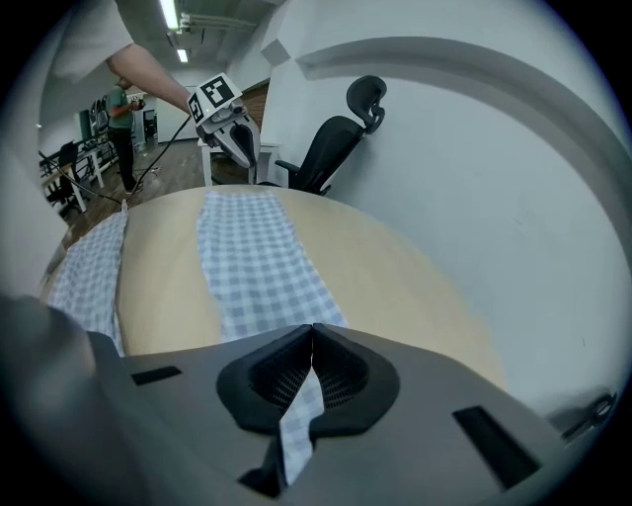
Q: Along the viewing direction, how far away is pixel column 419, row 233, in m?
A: It's about 0.601 m away.
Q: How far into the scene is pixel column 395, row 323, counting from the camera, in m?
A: Close to 0.199 m.
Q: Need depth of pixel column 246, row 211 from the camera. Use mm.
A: Roughly 301 mm from the viewpoint.
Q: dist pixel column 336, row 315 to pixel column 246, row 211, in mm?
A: Straight line: 269 mm.
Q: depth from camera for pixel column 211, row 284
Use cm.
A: About 17.3 cm from the camera.
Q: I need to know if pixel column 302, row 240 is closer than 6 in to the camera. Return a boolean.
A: false
